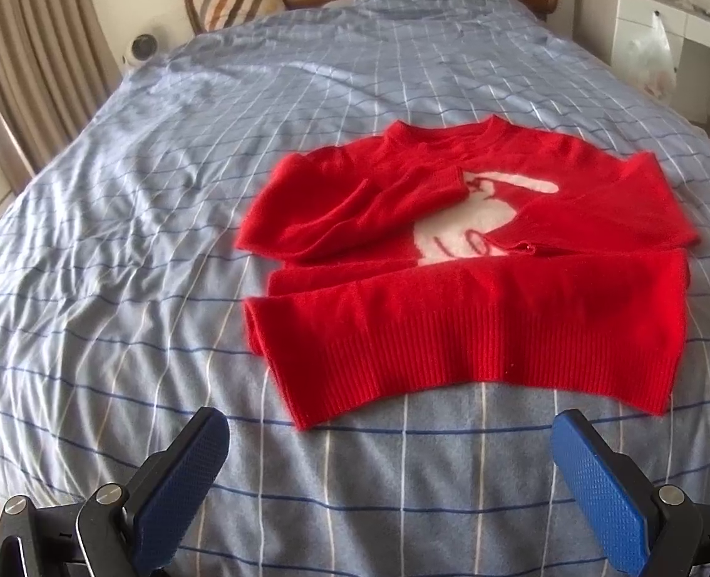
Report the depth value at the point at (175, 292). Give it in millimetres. It's 325 millimetres away.
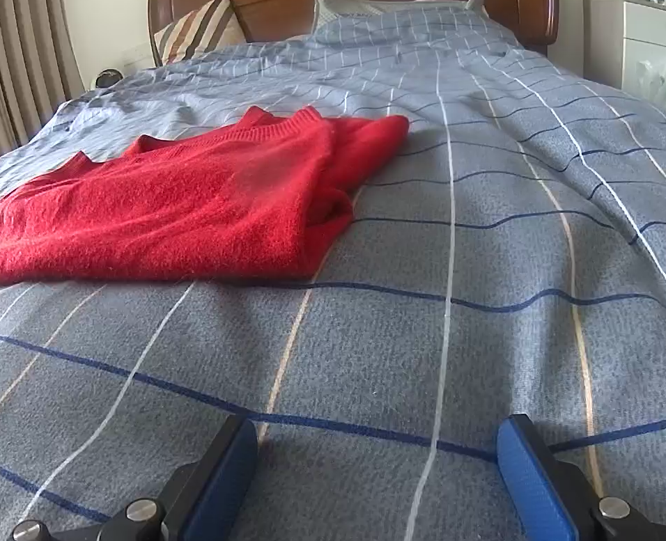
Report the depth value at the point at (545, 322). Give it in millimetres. It's 115 millimetres away.
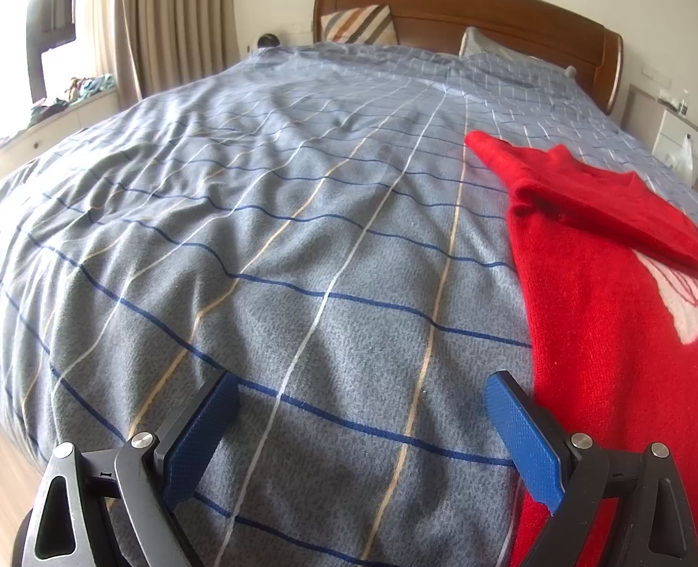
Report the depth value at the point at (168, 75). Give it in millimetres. It's 1349 millimetres away.
